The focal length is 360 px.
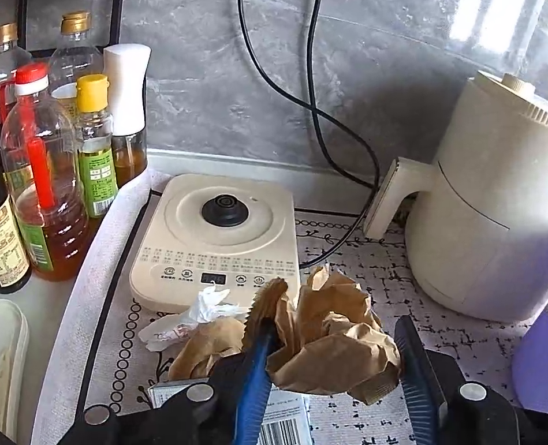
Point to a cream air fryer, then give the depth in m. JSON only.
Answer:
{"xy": [507, 213], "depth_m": 0.284}

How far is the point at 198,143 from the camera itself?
1.563ft

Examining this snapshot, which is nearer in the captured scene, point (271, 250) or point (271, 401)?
point (271, 401)

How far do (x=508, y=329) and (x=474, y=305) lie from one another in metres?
0.07

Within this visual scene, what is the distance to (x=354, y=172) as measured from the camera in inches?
19.63

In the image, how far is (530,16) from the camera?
0.34 metres

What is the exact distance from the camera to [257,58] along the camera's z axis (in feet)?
1.33

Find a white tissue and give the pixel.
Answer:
(207,305)

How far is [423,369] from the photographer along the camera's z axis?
8.2cm

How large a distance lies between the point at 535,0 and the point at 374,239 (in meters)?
0.43

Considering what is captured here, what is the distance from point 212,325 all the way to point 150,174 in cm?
27.3

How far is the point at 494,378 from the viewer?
0.30m

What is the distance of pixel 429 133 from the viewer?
1.524 feet

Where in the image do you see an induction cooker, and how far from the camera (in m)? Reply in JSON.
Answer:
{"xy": [218, 236], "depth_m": 0.390}

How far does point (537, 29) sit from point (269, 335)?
0.54 metres

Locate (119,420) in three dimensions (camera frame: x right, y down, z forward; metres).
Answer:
(-0.039, 0.046, 0.070)

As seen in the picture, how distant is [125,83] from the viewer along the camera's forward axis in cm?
35.0

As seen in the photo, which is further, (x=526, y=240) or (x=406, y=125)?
(x=406, y=125)

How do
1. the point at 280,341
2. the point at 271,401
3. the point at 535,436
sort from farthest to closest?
the point at 271,401 > the point at 280,341 > the point at 535,436

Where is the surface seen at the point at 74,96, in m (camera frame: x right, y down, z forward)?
(-0.223, -0.136, 0.327)
